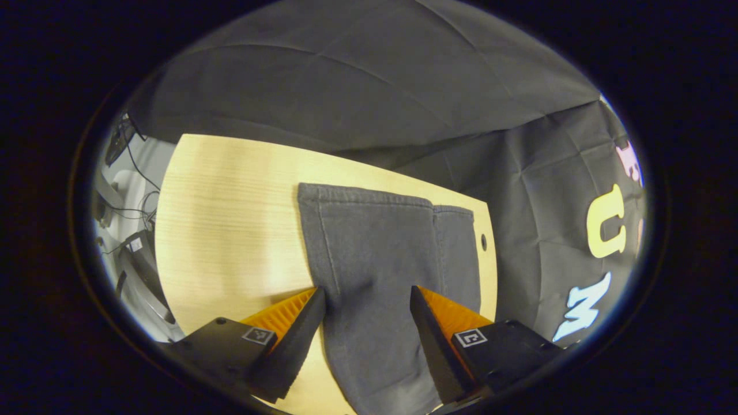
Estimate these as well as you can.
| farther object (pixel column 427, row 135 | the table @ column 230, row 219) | pixel column 427, row 135 |
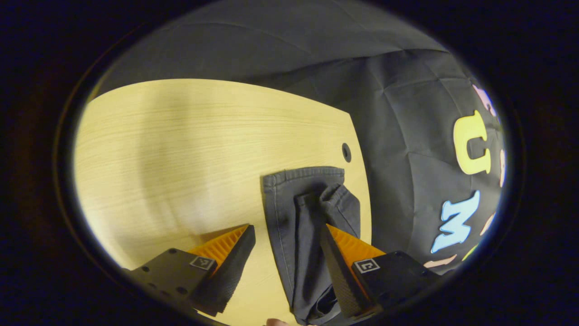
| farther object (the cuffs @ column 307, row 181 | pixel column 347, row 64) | pixel column 347, row 64 |
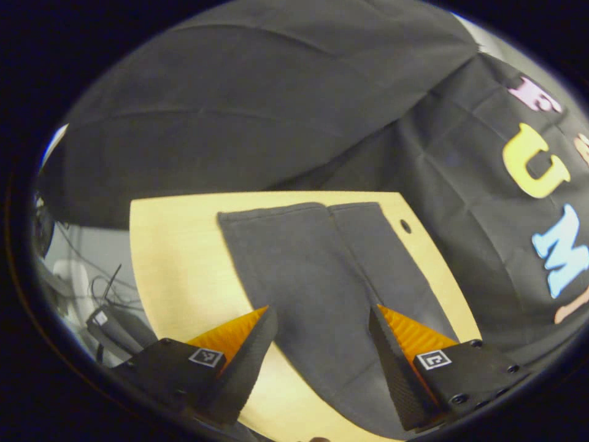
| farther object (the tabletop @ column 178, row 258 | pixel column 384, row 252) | pixel column 384, row 252 |
